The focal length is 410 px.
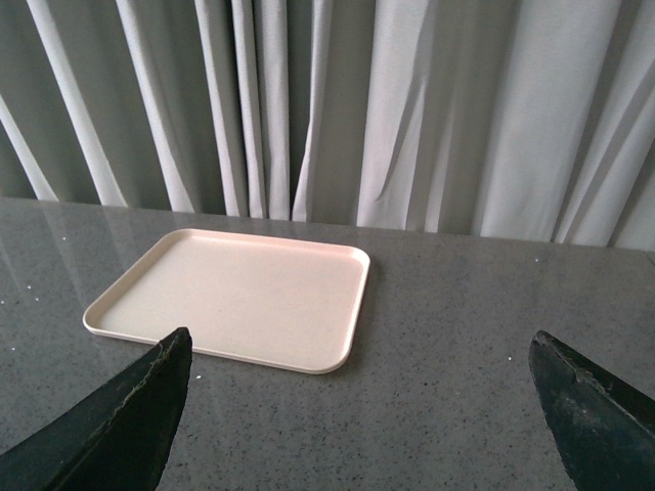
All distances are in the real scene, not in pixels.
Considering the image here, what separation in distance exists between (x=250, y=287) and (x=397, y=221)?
0.817ft

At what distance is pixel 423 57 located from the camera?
462 millimetres

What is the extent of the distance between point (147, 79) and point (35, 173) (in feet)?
1.02

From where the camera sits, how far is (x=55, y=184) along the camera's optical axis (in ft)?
2.34

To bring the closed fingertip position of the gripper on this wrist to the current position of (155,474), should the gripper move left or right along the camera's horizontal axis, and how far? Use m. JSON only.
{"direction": "left", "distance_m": 0.043}

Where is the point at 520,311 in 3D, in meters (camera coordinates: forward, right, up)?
(0.469, 0.223, -0.071)

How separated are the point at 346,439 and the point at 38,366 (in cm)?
31.2

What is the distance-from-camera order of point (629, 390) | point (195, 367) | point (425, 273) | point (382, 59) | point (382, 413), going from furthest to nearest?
point (425, 273), point (382, 59), point (195, 367), point (382, 413), point (629, 390)

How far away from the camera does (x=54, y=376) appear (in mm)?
389

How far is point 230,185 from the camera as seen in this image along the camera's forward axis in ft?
2.11

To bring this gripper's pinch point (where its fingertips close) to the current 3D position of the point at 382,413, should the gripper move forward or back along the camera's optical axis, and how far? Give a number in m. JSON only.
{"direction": "forward", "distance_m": 0.257}

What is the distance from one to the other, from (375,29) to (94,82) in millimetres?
419

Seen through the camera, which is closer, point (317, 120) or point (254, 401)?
point (254, 401)

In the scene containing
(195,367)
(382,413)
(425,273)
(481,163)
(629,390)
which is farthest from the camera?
(481,163)

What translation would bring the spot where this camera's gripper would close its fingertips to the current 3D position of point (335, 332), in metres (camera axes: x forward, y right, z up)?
(0.341, 0.000, -0.067)

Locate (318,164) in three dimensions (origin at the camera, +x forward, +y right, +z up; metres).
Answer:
(0.605, -0.014, 0.128)

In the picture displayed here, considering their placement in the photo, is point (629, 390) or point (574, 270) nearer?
point (629, 390)

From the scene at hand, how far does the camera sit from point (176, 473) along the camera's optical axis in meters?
0.31

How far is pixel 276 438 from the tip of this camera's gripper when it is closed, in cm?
27.5

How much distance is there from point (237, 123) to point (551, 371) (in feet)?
1.88

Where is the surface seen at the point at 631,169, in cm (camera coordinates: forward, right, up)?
(49.8, 37.5, 10.0)

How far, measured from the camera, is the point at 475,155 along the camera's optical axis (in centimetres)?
57.2

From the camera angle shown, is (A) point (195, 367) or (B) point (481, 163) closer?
(A) point (195, 367)

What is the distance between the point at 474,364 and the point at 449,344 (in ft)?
0.11

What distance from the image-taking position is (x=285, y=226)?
64.7cm

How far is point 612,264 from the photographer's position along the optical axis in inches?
21.70

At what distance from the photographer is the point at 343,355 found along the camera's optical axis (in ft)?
1.33
